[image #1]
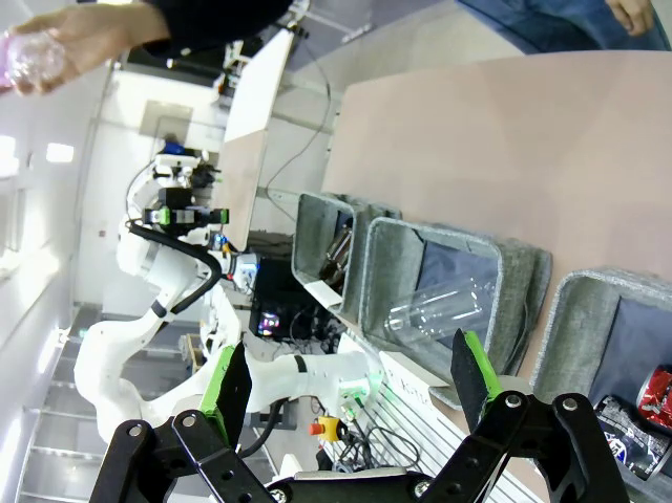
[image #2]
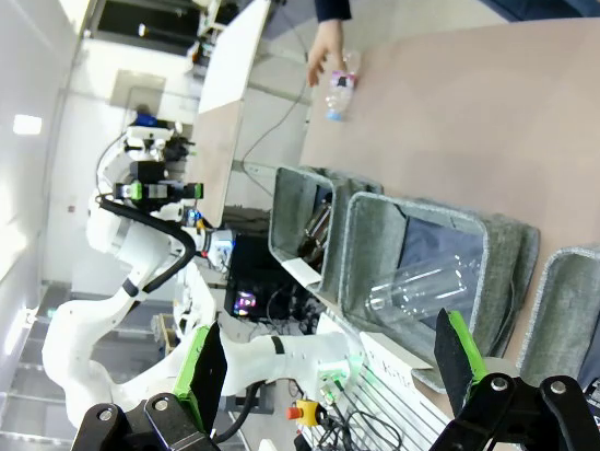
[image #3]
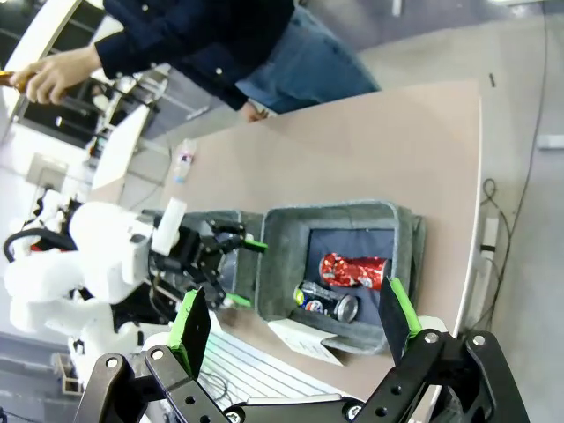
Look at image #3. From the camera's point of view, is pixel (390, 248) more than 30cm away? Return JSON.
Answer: {"result": true}
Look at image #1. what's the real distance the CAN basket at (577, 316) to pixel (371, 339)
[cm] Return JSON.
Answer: {"result_cm": 37.5}
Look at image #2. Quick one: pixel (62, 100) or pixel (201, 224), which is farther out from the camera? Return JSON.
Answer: {"result": "pixel (62, 100)"}
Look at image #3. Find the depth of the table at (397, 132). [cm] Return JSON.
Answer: {"result_cm": 58.5}
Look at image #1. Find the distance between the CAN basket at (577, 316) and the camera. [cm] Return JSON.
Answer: {"result_cm": 36.1}
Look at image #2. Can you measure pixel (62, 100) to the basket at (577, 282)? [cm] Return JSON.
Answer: {"result_cm": 511.3}
